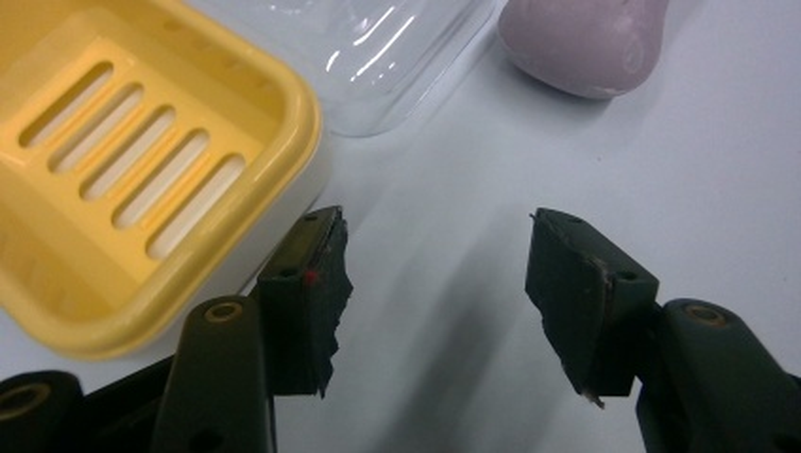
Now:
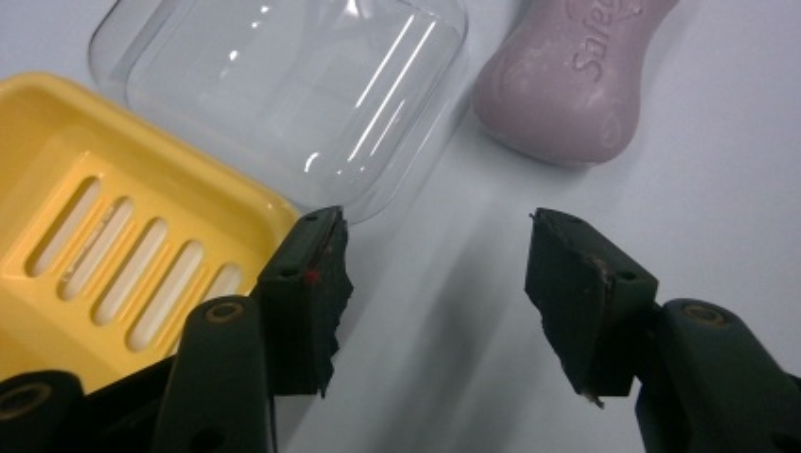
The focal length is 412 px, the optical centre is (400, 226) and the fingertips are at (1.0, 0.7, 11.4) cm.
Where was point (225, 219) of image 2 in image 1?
[237, 110]
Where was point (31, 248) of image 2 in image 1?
[29, 120]
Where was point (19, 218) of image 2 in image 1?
[23, 89]
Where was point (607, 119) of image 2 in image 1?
[630, 42]
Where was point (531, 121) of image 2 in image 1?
[557, 37]
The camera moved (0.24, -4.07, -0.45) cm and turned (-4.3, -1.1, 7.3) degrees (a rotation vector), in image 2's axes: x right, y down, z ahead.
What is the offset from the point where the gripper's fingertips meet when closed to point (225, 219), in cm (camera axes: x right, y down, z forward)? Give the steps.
Same point in image 1: (237, 110)
Lens distortion: small
With the camera's turn undone = (237, 110) rotated by (4.3, 1.1, -7.3) degrees = (227, 99)
Disparity in y = 99 - 219 = -120 px
Pixels from centre = 99 - 226 = -127 px
Depth = (focal length * move down - pixels from centre * move ahead) / disparity = (412 * (-4.07) - (-127) * (-0.45)) / (-120) = (-1676.84 - 57.15) / (-120) = -1733.99 / (-120) = 14.4 cm
Right of the camera = (x - centre x) * depth / focal length = (225 - 400) * 14.4 / 412 = -6.1 cm
Down from the camera = (y - centre y) * depth / focal length = (219 - 226) * 14.4 / 412 = -0.2 cm
From the fingertips = (right, down, depth) - fingertips = (-6.1, -0.2, 14.4) - (1.0, 0.7, 11.4) = (-7.1, -0.9, 3.0) cm
Between the fingers? no
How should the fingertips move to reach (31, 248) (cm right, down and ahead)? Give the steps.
Same point in image 1: (29, 120)
Lens distortion: small
With the camera's turn undone = (29, 120) rotated by (4.3, 1.1, -7.3) degrees = (24, 137)
Disparity in y = 137 - 248 = -111 px
Pixels from centre = 137 - 226 = -89 px
Depth = (focal length * move down - pixels from centre * move ahead) / disparity = (412 * (-4.07) - (-89) * (-0.45)) / (-111) = (-1676.84 - 40.05) / (-111) = -1716.89 / (-111) = 15.5 cm
Right of the camera ~ -14.1 cm
Down from the camera ~ 0.8 cm
From the fingertips = (right, down, depth) - fingertips = (-14.1, 0.8, 15.5) - (1.0, 0.7, 11.4) = (-15.1, 0.1, 4.1) cm
Between the fingers? no
